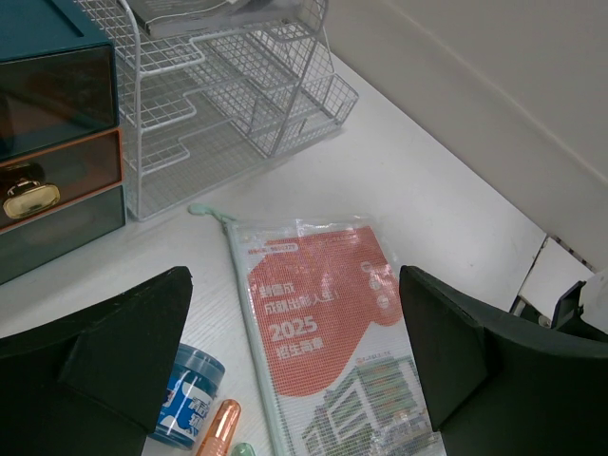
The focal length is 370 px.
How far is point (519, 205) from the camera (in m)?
0.718
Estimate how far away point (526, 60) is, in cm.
60.0
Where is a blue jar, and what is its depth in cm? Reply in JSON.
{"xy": [197, 374], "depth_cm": 31.9}
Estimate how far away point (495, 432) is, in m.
0.076
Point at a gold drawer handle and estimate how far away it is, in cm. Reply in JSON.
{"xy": [30, 197], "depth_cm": 28.5}
